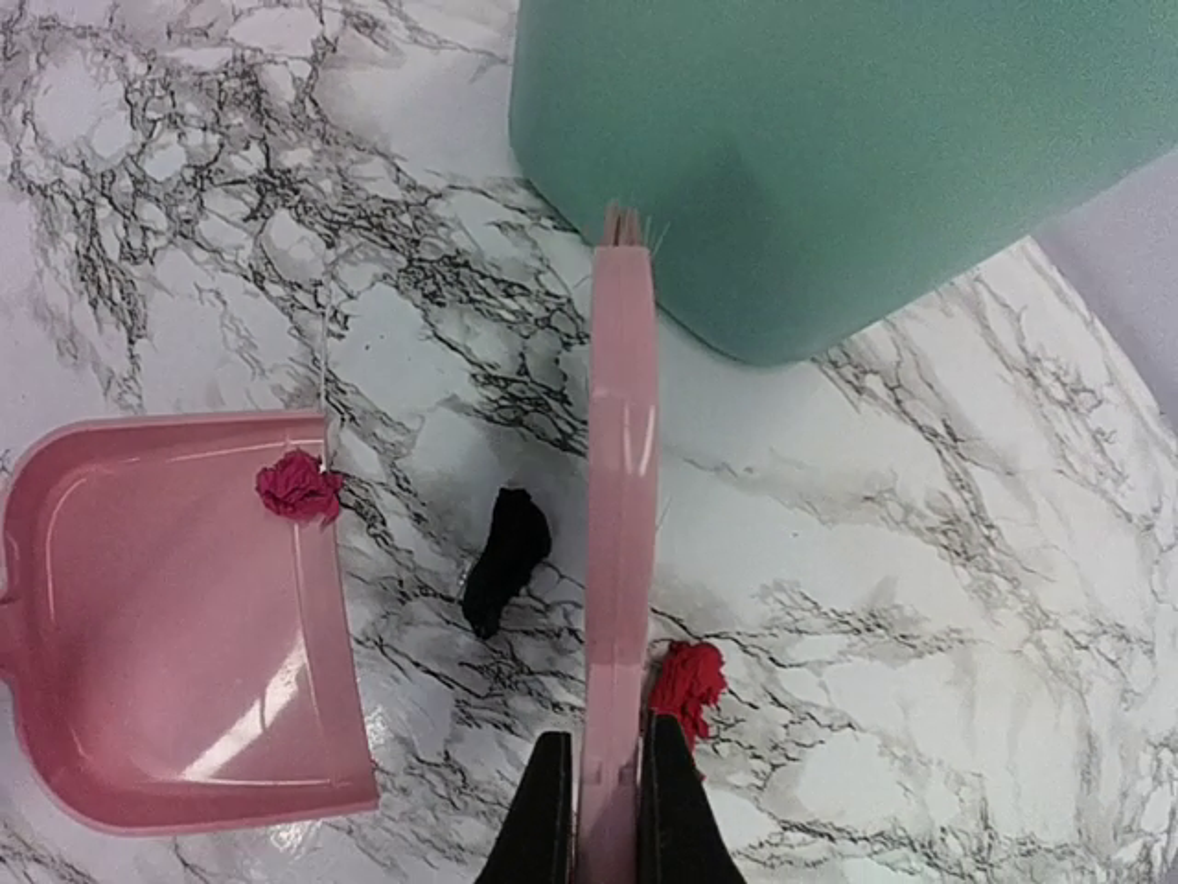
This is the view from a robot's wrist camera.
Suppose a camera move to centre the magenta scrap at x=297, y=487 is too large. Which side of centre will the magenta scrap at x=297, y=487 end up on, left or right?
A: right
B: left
A: right
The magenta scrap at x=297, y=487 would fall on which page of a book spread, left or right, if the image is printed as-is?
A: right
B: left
B: left
